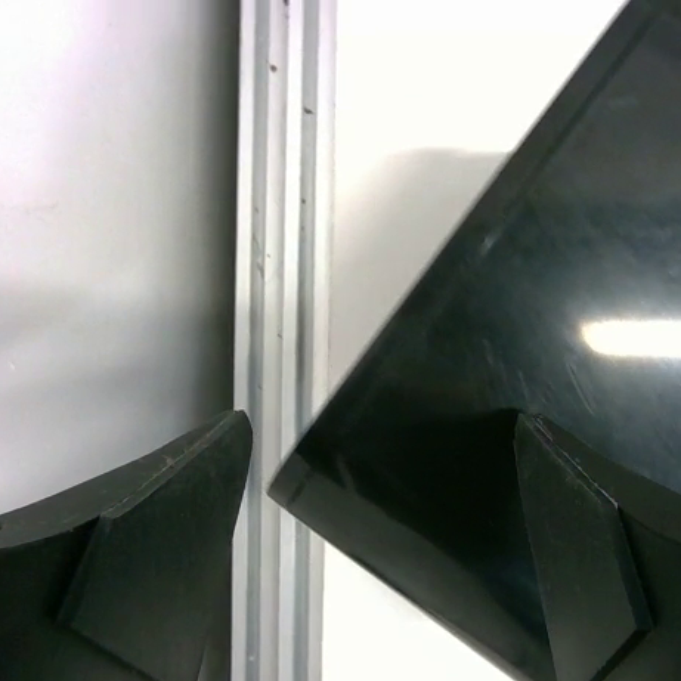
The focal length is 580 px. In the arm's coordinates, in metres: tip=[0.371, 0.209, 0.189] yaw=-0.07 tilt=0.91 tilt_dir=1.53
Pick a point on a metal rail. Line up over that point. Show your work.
Metal rail: pixel (281, 222)
Going straight down, the gripper lands at: (382, 423)
Offset right in the image ≈ -0.080 m
Offset up in the image ≈ 0.110 m
Image right, in the arm's axes = (cos(yaw), sin(yaw)) = (cos(-0.07), sin(-0.07)) = (0.998, -0.070)
Image up, in the arm's axes = (-sin(yaw), cos(yaw)) = (0.070, 0.998)
Move = offset right · image right + offset up · image up = -0.080 · (0.998, -0.070) + 0.110 · (0.070, 0.998) = (-0.072, 0.115) m
New position = tip + move = (0.371, 0.209) + (-0.072, 0.115) = (0.299, 0.324) m
Length of the move = √((-0.072)² + 0.115²) = 0.136 m
Already lined up (within 0.02 m)? 0.136 ≥ 0.02, so no
